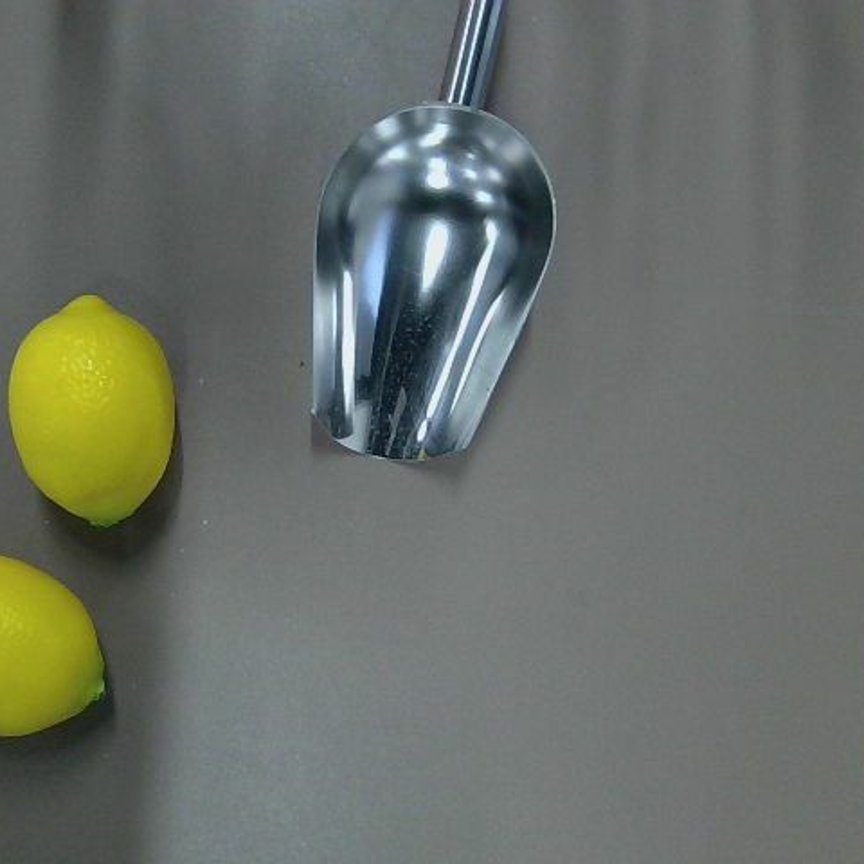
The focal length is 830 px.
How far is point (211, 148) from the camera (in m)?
0.379
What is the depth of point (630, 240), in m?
0.380
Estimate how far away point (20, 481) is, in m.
0.375
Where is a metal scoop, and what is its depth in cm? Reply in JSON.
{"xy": [432, 299], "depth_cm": 34.9}
